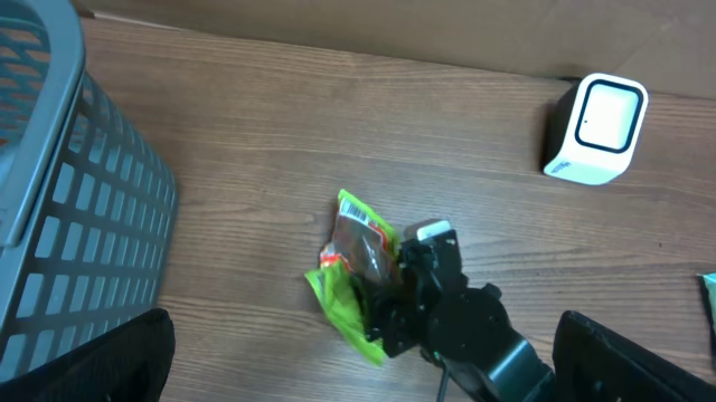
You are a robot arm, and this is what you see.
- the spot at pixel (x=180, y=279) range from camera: 17.9in.
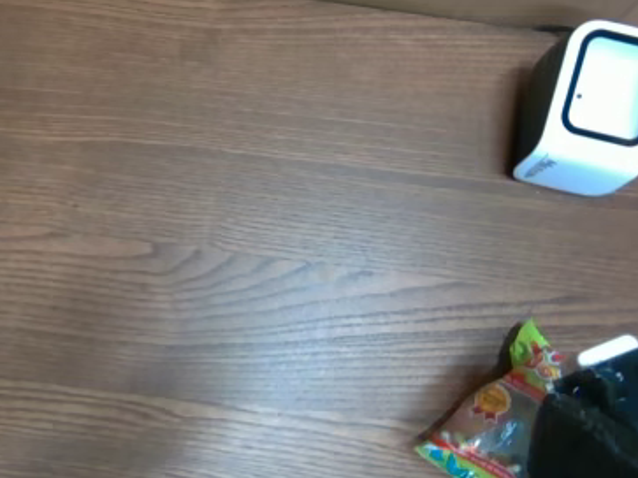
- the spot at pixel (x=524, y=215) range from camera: 21.4in.
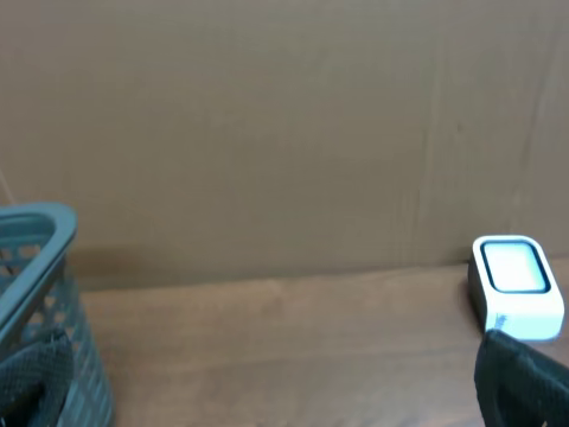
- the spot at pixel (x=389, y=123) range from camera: 21.4in.
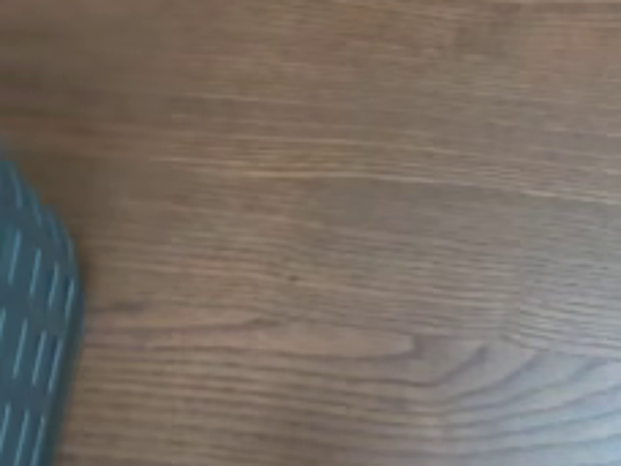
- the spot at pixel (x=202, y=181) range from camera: 20.9in.
